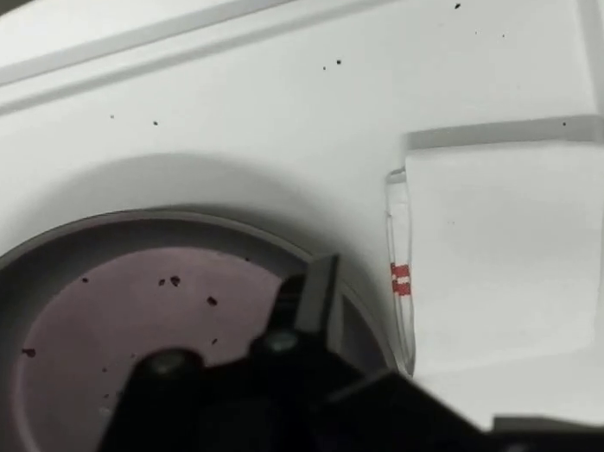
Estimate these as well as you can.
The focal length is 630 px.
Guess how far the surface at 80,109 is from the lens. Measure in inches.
17.2 in from the camera.
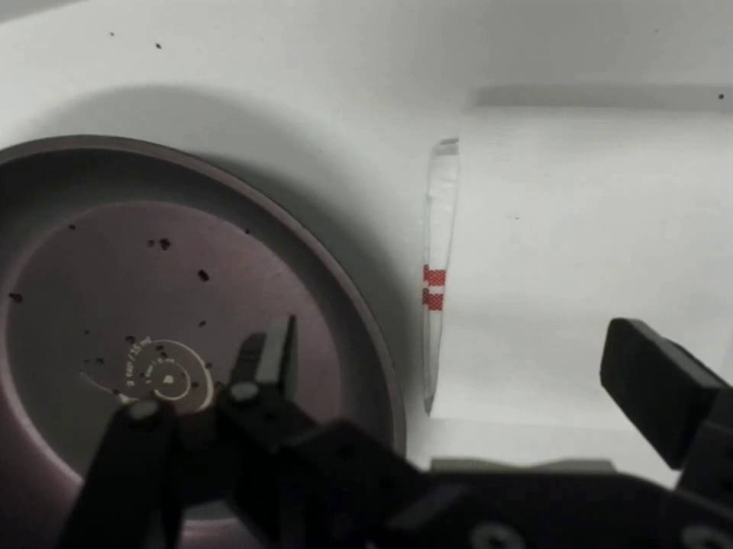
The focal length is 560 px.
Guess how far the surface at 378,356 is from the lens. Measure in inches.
10.8 in from the camera.
